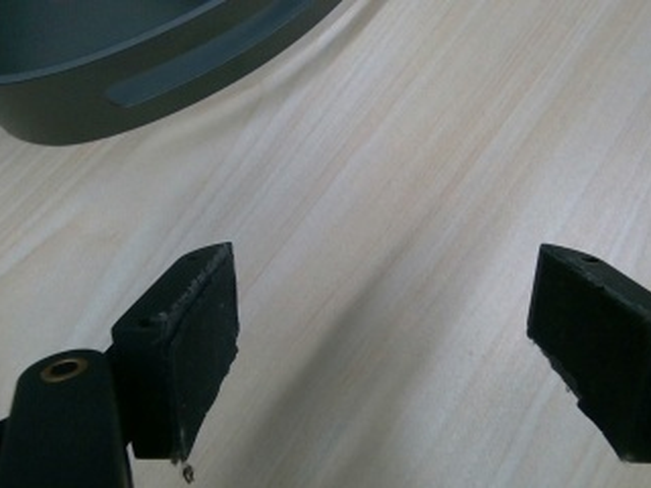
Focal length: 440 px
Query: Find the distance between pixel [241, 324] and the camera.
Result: Looks like 158 millimeters.
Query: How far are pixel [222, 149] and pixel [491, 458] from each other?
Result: Approximately 148 millimeters.
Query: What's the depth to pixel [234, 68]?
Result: Close to 174 millimeters.
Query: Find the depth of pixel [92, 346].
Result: About 156 millimeters.
